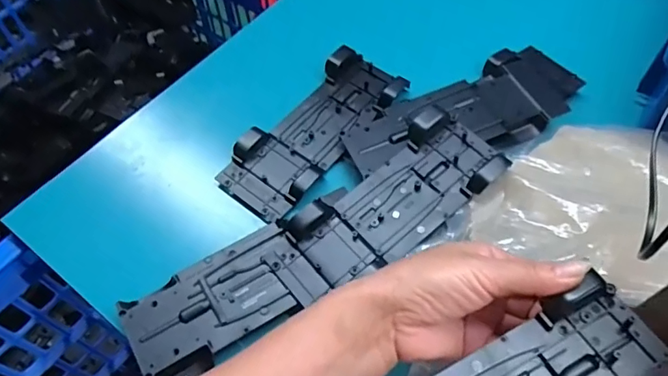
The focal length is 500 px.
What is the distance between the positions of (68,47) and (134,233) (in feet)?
2.02

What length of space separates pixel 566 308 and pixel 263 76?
0.41 m

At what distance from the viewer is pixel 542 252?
0.34 metres

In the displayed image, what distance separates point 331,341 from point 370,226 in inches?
4.76

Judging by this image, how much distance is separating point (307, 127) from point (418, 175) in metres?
0.12

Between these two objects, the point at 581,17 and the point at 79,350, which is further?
the point at 581,17

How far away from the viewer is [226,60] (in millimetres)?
521

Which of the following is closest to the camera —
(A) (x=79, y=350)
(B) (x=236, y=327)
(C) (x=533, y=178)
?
(B) (x=236, y=327)

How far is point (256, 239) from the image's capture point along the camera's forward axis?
1.248ft

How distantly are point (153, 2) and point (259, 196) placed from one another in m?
0.65

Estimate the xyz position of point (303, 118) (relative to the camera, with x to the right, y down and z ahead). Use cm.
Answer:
(-2.9, -6.4, 45.9)

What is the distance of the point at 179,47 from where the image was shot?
0.83 metres

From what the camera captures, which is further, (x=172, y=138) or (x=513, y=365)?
(x=172, y=138)

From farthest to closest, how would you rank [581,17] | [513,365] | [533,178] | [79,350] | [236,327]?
[581,17], [79,350], [533,178], [236,327], [513,365]

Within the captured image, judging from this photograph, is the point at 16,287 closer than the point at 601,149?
No

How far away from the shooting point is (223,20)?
2.969ft

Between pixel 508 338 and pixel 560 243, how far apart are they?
0.10m

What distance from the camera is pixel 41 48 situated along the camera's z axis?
0.89 metres

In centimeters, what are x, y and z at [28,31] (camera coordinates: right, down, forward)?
(-54.7, -28.1, 88.8)

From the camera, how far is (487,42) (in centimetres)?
79.8

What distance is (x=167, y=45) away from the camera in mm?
846

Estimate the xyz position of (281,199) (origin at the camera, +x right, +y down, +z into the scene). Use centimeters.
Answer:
(-4.4, 1.0, 41.5)

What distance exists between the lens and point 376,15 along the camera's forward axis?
0.69 metres
